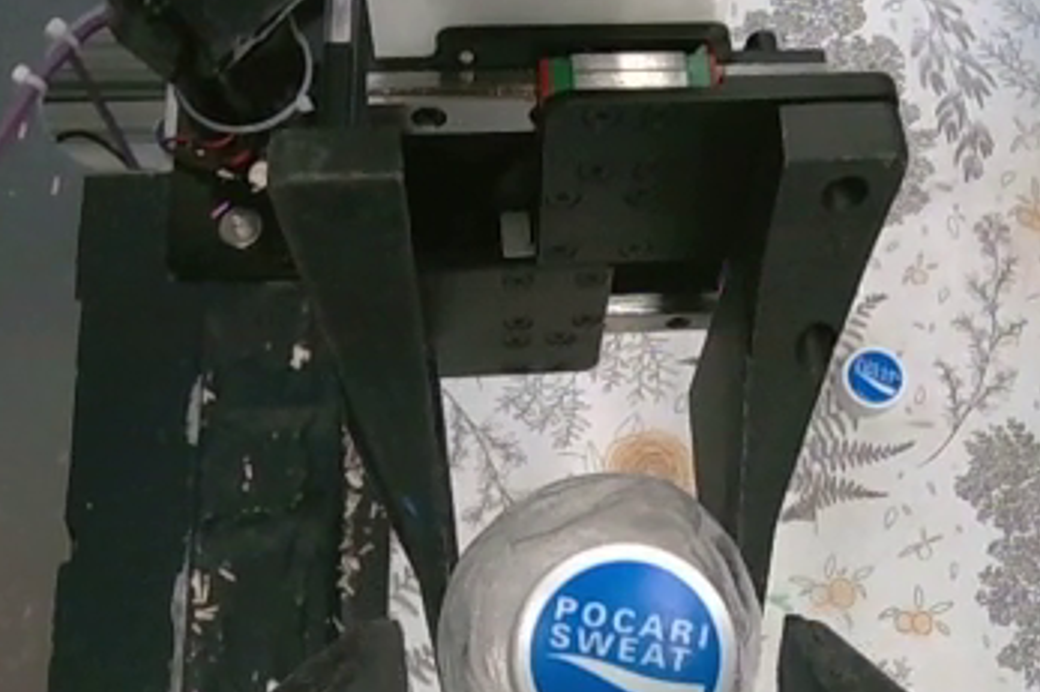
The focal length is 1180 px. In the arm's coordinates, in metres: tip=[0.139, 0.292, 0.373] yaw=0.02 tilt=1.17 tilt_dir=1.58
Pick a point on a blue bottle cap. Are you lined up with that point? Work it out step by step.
Blue bottle cap: pixel (624, 636)
Going straight down, the gripper lands at: (592, 643)
Error right in the image: about 0.004 m
Error up in the image: about 0.001 m
Image right, in the arm's axes = (cos(yaw), sin(yaw)) = (cos(0.02), sin(0.02)) = (1.000, 0.020)
Image up, in the arm's axes = (-sin(yaw), cos(yaw)) = (-0.020, 1.000)
Move = error right * image right + error up * image up = 0.004 * (1.000, 0.020) + 0.001 * (-0.020, 1.000) = (0.004, 0.001) m
Goal = tip + move = (0.139, 0.292) + (0.004, 0.001) = (0.143, 0.293) m
Length of the move = sqrt(0.004^2 + 0.001^2) = 0.004 m
Lined up (within 0.02 m)? 0.004 < 0.02, so yes
